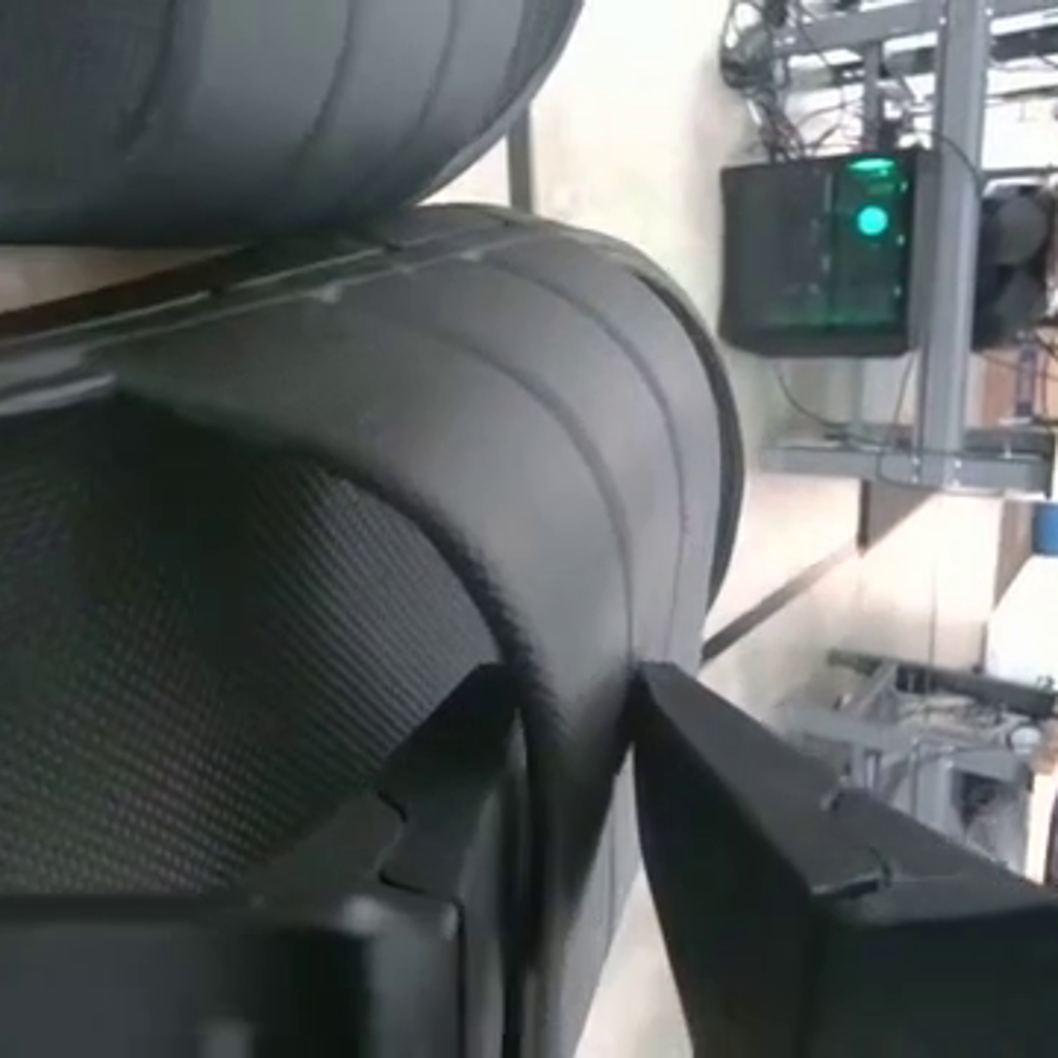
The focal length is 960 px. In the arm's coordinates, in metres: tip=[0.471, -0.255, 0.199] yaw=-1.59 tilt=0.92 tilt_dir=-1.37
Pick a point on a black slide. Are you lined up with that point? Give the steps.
Black slide: at (30, 157)
Spot straight below the gripper: (236, 608)
Gap right in the picture: about -0.027 m
Gap up in the picture: about 0.061 m
Picture right, in the arm's axes = (cos(yaw), sin(yaw)) = (cos(-1.59), sin(-1.59)) = (-0.019, -1.000)
Picture up, in the arm's axes = (-sin(yaw), cos(yaw)) = (1.000, -0.019)
Move = gap right * picture right + gap up * picture up = -0.027 * (-0.019, -1.000) + 0.061 * (1.000, -0.019) = (0.062, 0.026) m
Target = tip + move = (0.471, -0.255) + (0.062, 0.026) = (0.533, -0.229) m
Distance to move = sqrt(0.062^2 + 0.026^2) = 0.067 m
Lined up (within 0.02 m)? 0.067 >= 0.02, so no
